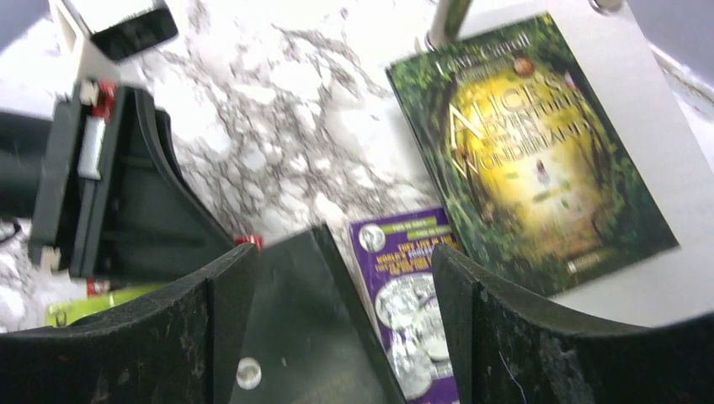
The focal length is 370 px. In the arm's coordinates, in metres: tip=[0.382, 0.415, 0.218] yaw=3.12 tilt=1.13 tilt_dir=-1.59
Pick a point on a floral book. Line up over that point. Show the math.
Floral book: pixel (556, 218)
Where the gripper would land: (347, 267)
Gap right in the picture ≈ 0.158 m
Gap up in the picture ≈ 0.038 m
Picture right, in the arm's axes = (cos(yaw), sin(yaw)) = (cos(3.12), sin(3.12)) = (-1.000, 0.022)
Picture up, in the arm's axes = (-sin(yaw), cos(yaw)) = (-0.022, -1.000)
Move = gap right × picture right + gap up × picture up = 0.158 × (-1.000, 0.022) + 0.038 × (-0.022, -1.000) = (-0.159, -0.035) m
Target = tip + move = (0.382, 0.415) + (-0.159, -0.035) = (0.223, 0.380) m
Length of the move = √((-0.159)² + (-0.035)²) = 0.163 m
Lined up already (within 0.02 m)? 0.163 ≥ 0.02, so no
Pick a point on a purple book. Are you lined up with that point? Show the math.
Purple book: pixel (395, 240)
Where the gripper would land: (347, 267)
Gap right in the picture ≈ 0.041 m
Gap up in the picture ≈ 0.031 m
Picture right, in the arm's axes = (cos(yaw), sin(yaw)) = (cos(3.12), sin(3.12)) = (-1.000, 0.022)
Picture up, in the arm's axes = (-sin(yaw), cos(yaw)) = (-0.022, -1.000)
Move = gap right × picture right + gap up × picture up = 0.041 × (-1.000, 0.022) + 0.031 × (-0.022, -1.000) = (-0.042, -0.030) m
Target = tip + move = (0.382, 0.415) + (-0.042, -0.030) = (0.340, 0.385) m
Length of the move = √((-0.042)² + (-0.030)²) = 0.052 m
Lined up (within 0.02 m)? 0.052 ≥ 0.02, so no
